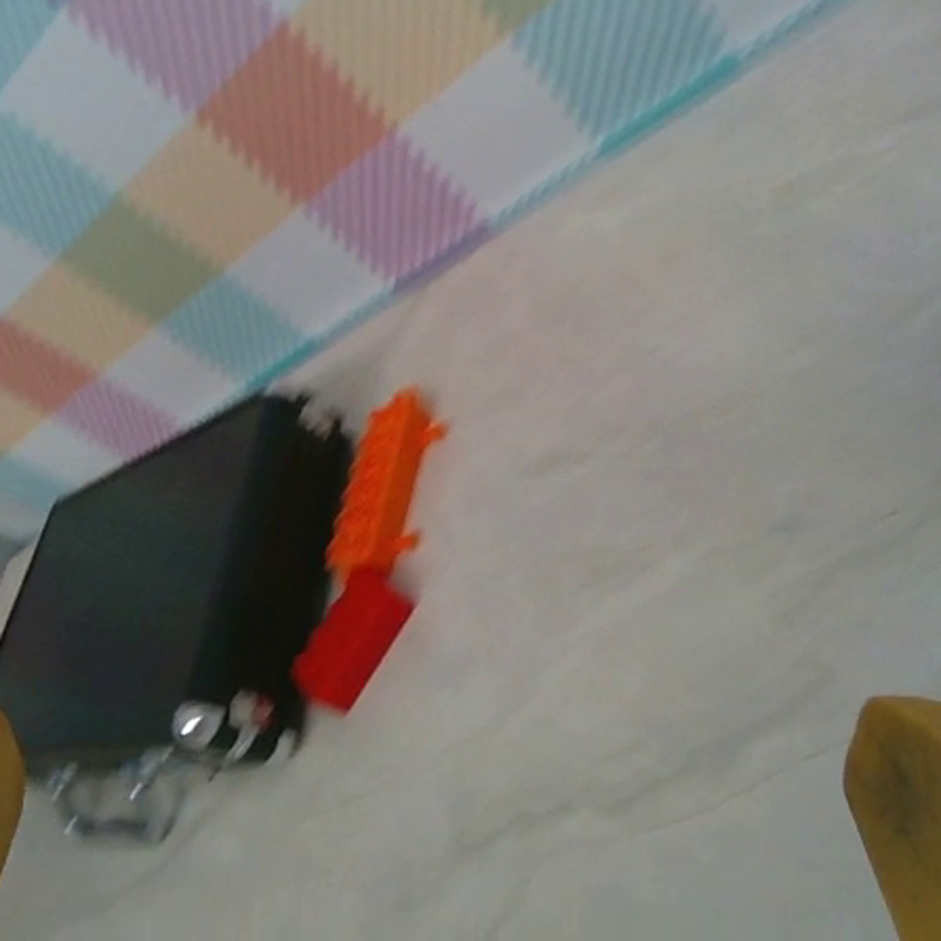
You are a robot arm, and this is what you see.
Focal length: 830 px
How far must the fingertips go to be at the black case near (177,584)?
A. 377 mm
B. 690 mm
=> A
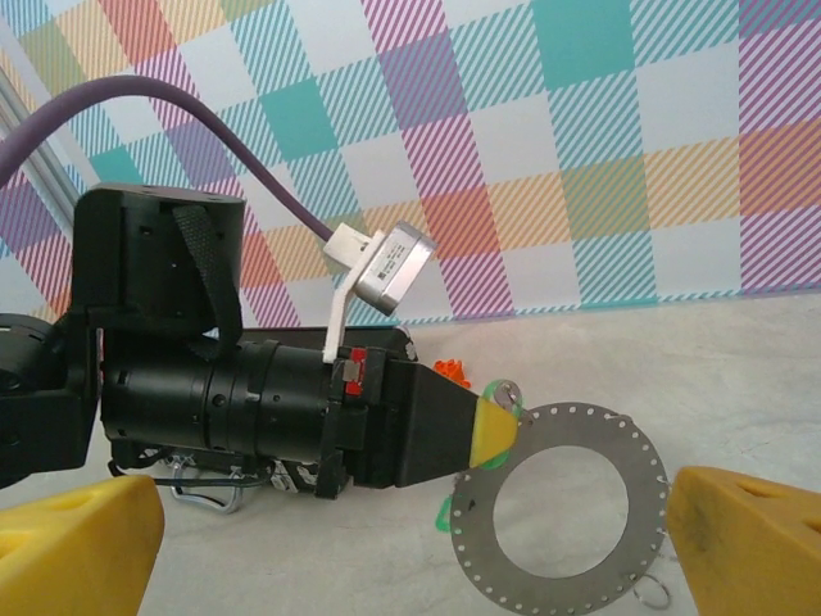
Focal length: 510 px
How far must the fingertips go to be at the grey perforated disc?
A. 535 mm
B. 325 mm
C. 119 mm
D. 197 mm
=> D
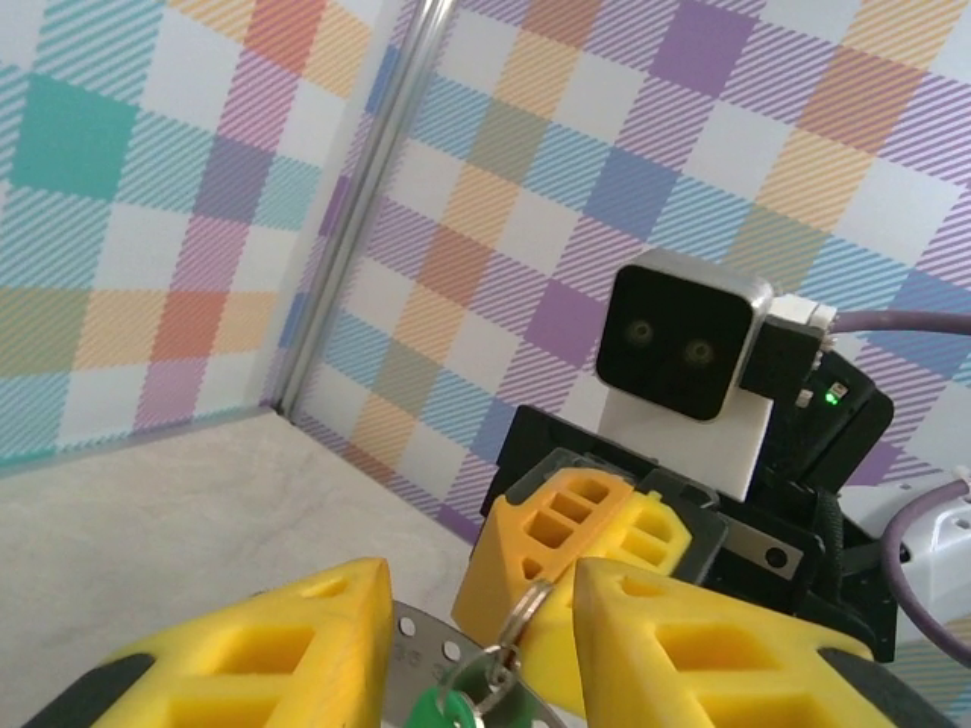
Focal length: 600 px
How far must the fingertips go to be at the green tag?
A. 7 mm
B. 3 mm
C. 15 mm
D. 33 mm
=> D
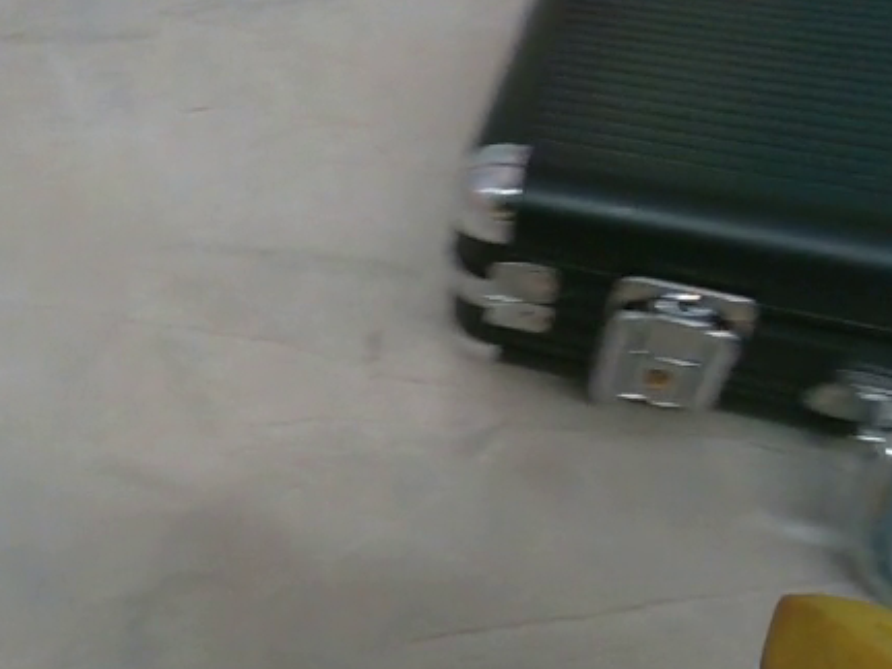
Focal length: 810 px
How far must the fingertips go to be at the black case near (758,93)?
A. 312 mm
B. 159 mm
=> B
